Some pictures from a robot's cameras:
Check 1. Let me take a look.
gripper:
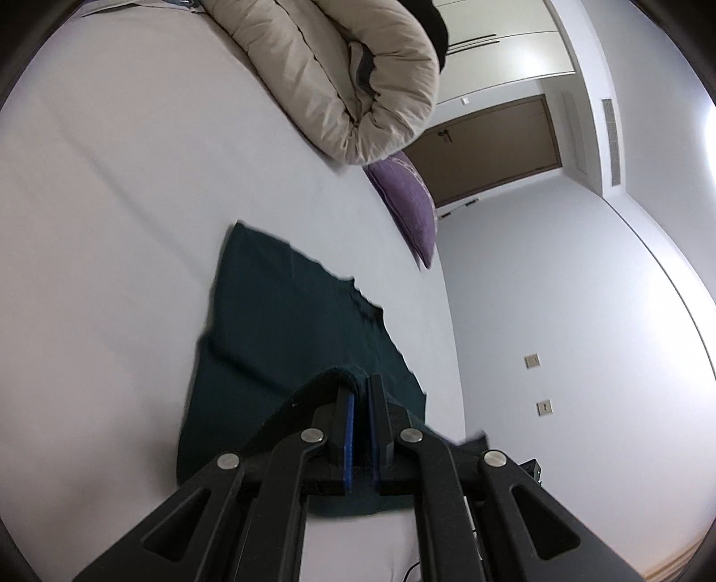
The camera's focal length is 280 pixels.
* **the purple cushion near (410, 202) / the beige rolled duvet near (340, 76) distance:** 0.49 m
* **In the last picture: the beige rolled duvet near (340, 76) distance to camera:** 0.45 m
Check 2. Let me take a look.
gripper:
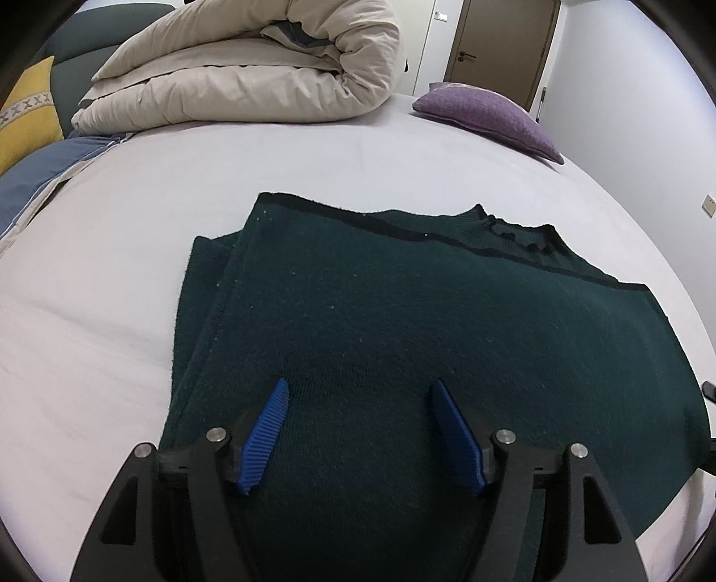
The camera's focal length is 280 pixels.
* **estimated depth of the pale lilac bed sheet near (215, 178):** 0.24 m
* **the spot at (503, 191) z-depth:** 0.32 m
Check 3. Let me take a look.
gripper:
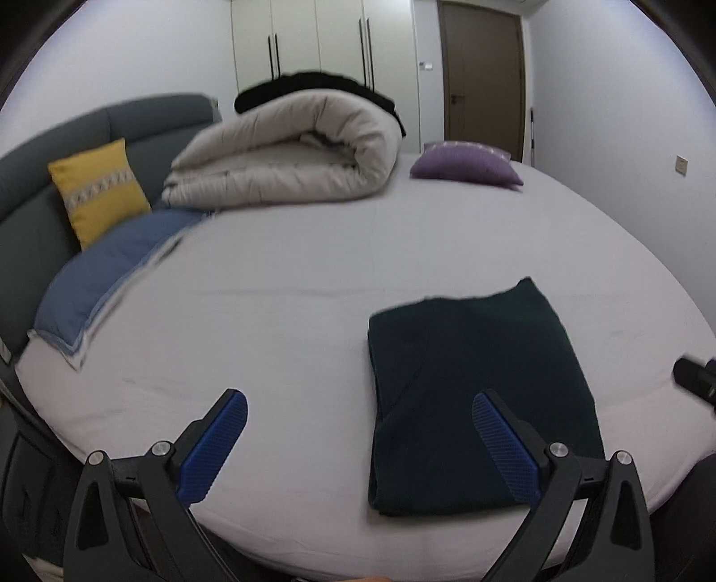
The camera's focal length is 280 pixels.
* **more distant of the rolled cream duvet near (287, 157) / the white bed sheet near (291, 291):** the rolled cream duvet
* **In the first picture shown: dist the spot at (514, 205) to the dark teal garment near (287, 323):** 2.73 m
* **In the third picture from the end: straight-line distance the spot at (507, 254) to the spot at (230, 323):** 2.29 m
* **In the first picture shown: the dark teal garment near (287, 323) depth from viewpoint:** 0.30 m
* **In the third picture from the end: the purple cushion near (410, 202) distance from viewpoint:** 0.86 m
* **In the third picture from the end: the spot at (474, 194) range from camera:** 2.52 m
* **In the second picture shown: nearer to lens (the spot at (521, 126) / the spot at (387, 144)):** the spot at (387, 144)
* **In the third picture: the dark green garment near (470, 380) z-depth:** 0.24 m
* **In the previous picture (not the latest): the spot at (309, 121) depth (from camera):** 0.39 m
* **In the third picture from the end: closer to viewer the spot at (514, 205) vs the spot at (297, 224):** the spot at (297, 224)
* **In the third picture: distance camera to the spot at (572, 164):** 1.42 m
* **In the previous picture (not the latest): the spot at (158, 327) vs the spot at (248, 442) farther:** the spot at (158, 327)
